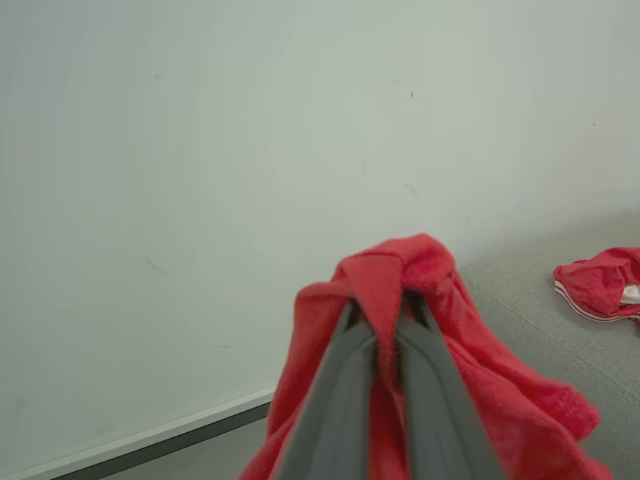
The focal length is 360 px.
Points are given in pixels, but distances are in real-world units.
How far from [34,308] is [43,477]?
0.966ft

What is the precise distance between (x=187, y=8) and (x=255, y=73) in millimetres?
99

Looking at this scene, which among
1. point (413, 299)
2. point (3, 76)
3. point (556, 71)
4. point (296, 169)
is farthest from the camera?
point (556, 71)

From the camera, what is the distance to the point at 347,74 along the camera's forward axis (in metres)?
0.53

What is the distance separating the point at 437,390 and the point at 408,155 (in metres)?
0.60

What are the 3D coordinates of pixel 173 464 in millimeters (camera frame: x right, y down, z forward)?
(-253, 390, 649)

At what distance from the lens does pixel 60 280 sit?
0.49 metres

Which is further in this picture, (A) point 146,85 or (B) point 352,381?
(A) point 146,85

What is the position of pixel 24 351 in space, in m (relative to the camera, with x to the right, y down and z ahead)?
(-0.383, 0.146, 0.509)

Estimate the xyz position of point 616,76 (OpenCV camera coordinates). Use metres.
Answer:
(0.685, -0.387, 0.730)

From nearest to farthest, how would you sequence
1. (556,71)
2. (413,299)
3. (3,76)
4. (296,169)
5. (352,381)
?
1. (352,381)
2. (413,299)
3. (3,76)
4. (296,169)
5. (556,71)

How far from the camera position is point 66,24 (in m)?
0.40

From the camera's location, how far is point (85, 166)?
457 mm

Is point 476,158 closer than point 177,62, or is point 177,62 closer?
point 177,62

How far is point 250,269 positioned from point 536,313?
1.427 ft

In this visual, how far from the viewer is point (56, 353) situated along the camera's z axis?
52.6 cm

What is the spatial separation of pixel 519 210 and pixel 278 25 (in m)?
0.64

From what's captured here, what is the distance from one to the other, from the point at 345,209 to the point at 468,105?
11.64 inches

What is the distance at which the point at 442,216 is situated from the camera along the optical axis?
0.71m

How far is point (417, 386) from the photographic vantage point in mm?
66

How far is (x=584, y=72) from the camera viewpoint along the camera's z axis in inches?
27.12

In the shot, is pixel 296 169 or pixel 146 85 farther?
pixel 296 169

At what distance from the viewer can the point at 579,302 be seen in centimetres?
42.6
